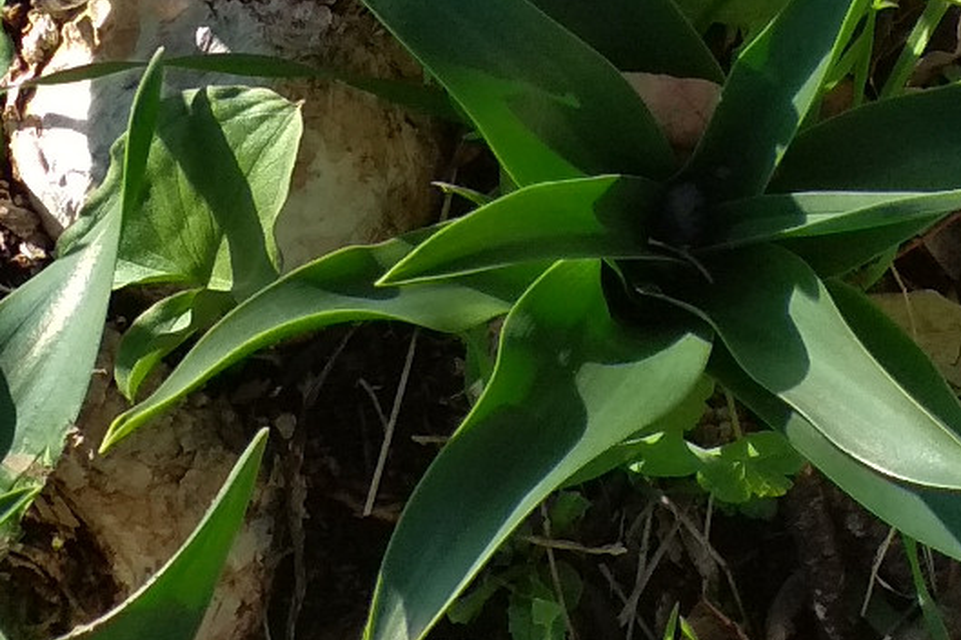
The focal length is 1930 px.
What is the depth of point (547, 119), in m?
0.50
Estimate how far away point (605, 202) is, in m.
0.49
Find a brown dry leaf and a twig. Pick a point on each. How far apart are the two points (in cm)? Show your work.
Brown dry leaf: at (956, 331), depth: about 62.6 cm
Twig: at (391, 424), depth: about 61.8 cm
Offset in the image plane: about 18.4 cm
Depth offset = 62.6 - 61.8 = 0.8 cm
Straight-line distance = sqrt(offset in the image plane^2 + depth offset^2) = sqrt(18.4^2 + 0.8^2) = 18.4 cm
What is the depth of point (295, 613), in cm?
61.5
